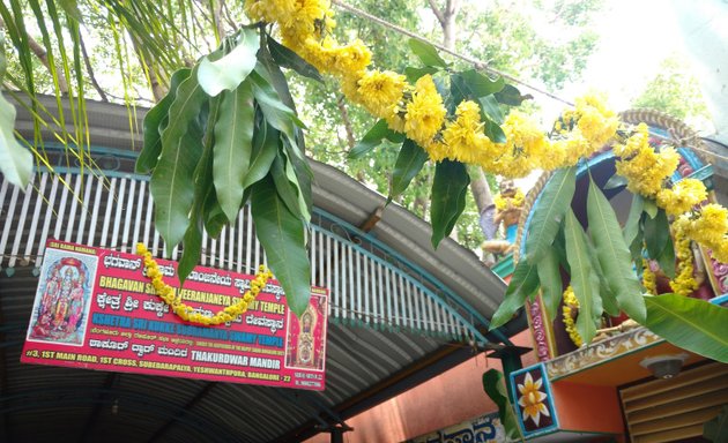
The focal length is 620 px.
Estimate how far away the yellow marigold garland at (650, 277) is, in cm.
505.1
